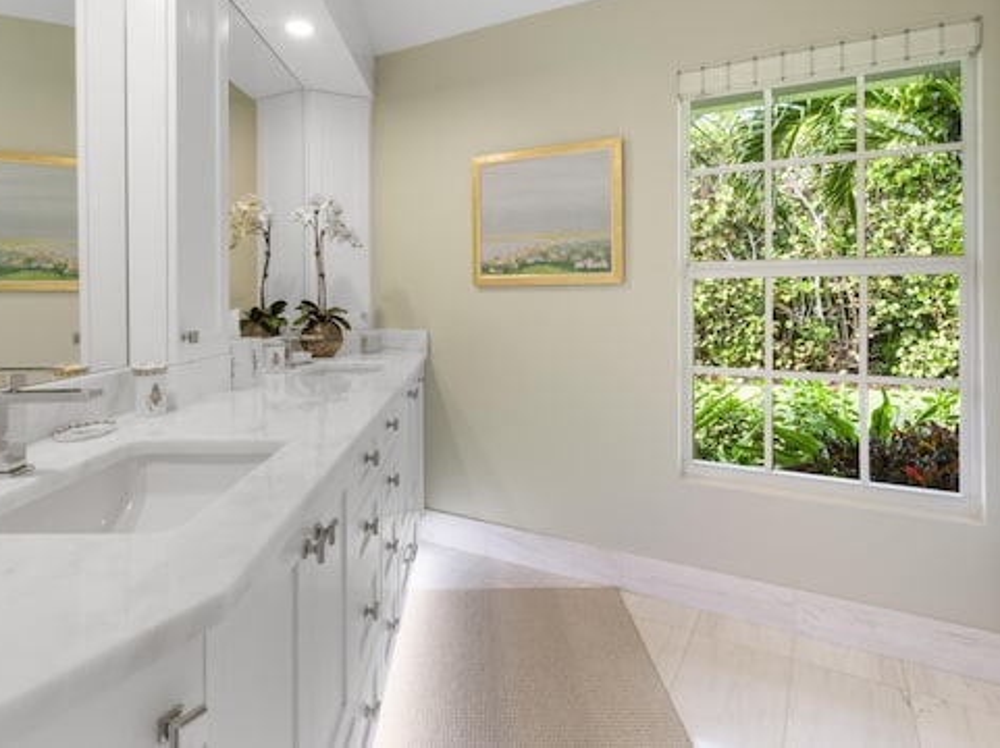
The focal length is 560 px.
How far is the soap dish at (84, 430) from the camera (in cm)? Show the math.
Edges: (52, 437), (117, 424)
True size ≈ 13.7 cm
Apparent size = sqrt((117 - 52)^2 + (437 - 424)^2) = 66 px
Distance = focal length * true size / apparent size = 560 * 13.7 / 66 = 116.2 cm
